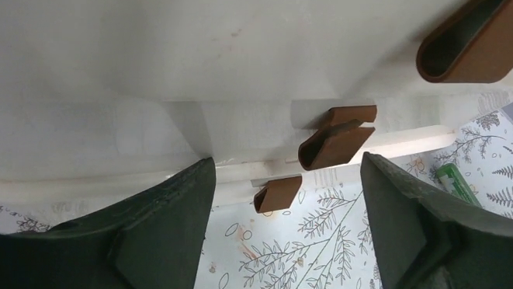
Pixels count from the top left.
* **the brown drawer handles at (335, 147) horizontal offset from tool tip:** Right: 2.0 cm
* **camera depth of the brown drawer handles at (335, 147):** 13.8 cm
